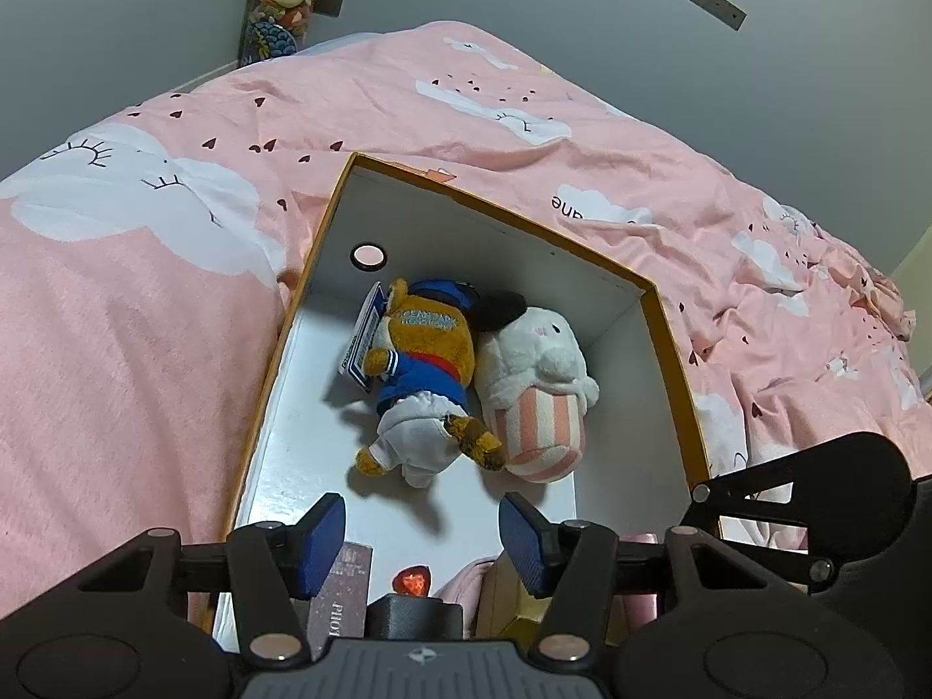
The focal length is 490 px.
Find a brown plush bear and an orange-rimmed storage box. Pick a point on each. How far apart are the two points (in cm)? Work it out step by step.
Brown plush bear: at (421, 355), depth ≈ 27.4 cm
Orange-rimmed storage box: at (644, 459), depth ≈ 26.7 cm
Gap in the image plane ≈ 14.5 cm
Depth gap = 27.4 - 26.7 = 0.7 cm
Distance = √(gap in the image plane² + depth gap²) = √(14.5² + 0.7²) = 14.5 cm
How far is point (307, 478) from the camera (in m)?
0.260
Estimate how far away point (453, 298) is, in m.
0.303
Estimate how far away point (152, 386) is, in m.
0.172
